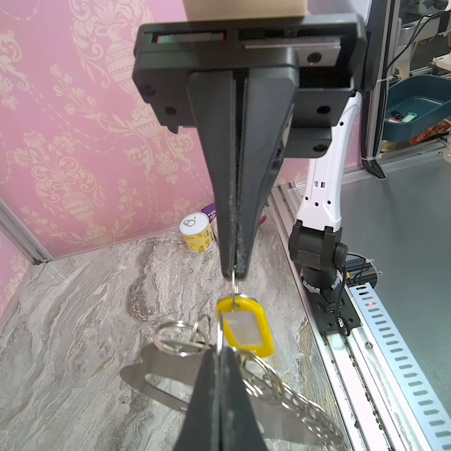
Along the gripper's pointing direction, the yellow key lies ahead of the fingertips by 23 millimeters.
In the photo, the yellow key is found to the right of the gripper.
